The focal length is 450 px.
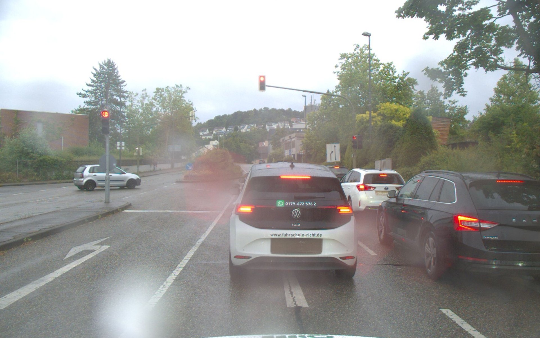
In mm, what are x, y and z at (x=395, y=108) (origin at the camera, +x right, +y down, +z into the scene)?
(13065, -5928, 49063)

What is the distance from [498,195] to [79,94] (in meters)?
82.3

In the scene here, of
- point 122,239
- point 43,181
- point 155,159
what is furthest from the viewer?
point 155,159

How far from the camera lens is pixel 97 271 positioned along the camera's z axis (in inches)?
263

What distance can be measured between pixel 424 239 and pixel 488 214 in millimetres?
831

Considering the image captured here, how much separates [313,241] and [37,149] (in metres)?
41.5

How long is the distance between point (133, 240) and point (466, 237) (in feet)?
21.0

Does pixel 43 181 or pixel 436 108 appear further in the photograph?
pixel 436 108

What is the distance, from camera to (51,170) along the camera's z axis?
40942 millimetres

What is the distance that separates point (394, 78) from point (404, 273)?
177ft

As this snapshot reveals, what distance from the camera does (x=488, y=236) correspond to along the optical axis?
5.48 metres

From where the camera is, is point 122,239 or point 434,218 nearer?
point 434,218

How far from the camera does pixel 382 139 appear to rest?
98.1 ft

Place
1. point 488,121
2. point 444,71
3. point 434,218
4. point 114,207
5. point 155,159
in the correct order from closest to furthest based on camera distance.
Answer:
point 434,218 < point 114,207 < point 444,71 < point 488,121 < point 155,159

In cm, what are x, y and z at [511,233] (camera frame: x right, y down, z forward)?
(285, 77, 546)

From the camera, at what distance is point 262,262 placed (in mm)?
5799

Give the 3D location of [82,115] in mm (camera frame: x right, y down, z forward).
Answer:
(-33059, -8293, 78262)

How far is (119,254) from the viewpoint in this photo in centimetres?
765

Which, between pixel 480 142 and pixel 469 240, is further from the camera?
pixel 480 142

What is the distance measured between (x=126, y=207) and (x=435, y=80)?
11.4 metres

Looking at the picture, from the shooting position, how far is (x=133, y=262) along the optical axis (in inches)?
283

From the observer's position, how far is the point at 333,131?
1814 inches

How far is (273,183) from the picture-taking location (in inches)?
230
